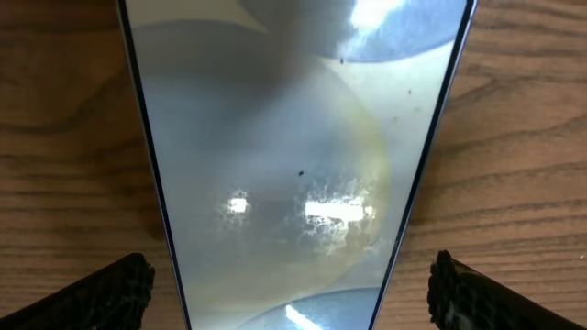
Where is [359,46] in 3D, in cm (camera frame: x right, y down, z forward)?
(1.5, -2.7, 6.7)

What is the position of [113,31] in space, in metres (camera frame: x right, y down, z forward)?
(-0.043, -0.032, 0.070)

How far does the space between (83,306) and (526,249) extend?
5.62 inches

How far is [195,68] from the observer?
0.069 meters

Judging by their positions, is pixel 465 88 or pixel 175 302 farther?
pixel 175 302

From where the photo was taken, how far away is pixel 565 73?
0.077 meters

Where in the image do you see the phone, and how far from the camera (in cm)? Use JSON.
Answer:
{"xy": [293, 165], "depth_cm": 8.1}

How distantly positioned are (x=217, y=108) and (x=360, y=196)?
47mm

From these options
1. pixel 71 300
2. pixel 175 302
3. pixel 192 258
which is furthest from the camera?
pixel 175 302

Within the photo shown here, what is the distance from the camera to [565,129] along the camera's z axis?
0.280 feet

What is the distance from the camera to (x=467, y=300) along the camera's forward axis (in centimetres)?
7.9

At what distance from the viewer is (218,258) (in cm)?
9.8

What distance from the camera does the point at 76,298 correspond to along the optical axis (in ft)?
0.218

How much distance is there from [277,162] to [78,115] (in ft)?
0.181

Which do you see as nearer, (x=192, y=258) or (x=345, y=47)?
(x=345, y=47)

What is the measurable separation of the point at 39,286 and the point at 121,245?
42mm

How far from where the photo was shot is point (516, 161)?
9.1 centimetres

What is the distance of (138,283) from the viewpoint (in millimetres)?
90
